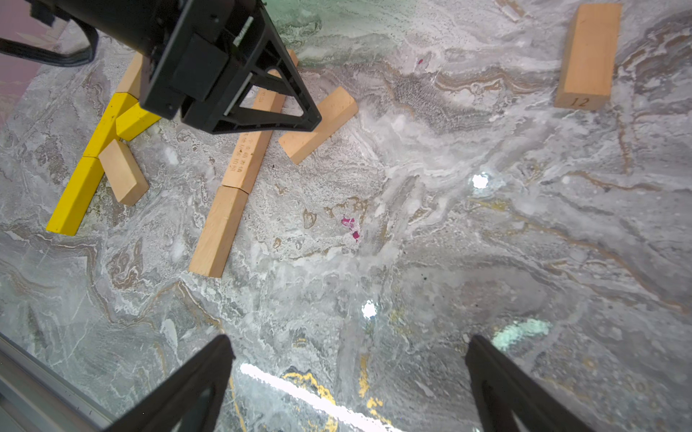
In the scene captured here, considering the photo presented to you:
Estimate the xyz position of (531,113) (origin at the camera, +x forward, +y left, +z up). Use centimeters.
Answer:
(18.0, -13.8, 6.8)

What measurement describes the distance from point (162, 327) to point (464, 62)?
0.344 m

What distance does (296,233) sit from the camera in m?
0.207

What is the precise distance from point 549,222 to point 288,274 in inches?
7.39

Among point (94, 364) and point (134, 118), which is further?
point (134, 118)

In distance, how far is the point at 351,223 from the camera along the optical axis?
19.6 centimetres

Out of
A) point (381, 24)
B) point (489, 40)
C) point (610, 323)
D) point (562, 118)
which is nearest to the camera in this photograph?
point (610, 323)

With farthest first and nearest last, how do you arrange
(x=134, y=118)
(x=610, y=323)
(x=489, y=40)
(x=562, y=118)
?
1. (x=134, y=118)
2. (x=489, y=40)
3. (x=562, y=118)
4. (x=610, y=323)

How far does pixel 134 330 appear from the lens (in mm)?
225

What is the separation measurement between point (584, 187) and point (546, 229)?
3.6 cm

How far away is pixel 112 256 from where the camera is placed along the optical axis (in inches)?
10.31

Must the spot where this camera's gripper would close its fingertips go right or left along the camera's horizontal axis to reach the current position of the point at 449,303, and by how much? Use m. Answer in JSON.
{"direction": "right", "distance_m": 0.067}

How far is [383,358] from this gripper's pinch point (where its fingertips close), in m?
0.081

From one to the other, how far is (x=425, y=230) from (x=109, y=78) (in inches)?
20.45

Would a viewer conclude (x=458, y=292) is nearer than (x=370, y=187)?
Yes

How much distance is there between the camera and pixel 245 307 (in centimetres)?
20.1

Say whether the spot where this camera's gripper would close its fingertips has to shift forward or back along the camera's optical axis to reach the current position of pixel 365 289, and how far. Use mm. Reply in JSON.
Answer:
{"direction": "forward", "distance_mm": 82}

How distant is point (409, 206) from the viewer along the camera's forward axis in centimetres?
18.6

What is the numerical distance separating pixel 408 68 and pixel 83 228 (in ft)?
1.322

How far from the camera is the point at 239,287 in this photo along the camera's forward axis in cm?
20.8

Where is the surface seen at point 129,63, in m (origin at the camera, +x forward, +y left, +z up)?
(0.376, 0.337, 0.215)

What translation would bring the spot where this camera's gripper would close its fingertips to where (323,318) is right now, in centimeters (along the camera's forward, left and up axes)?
(8.5, 1.7, -2.3)

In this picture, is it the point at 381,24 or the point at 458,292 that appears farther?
the point at 381,24

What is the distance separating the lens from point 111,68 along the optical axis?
15.23 inches

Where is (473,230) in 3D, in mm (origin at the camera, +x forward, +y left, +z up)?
(168, -89, -12)

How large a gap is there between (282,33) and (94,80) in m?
0.346

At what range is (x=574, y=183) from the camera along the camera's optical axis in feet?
0.523
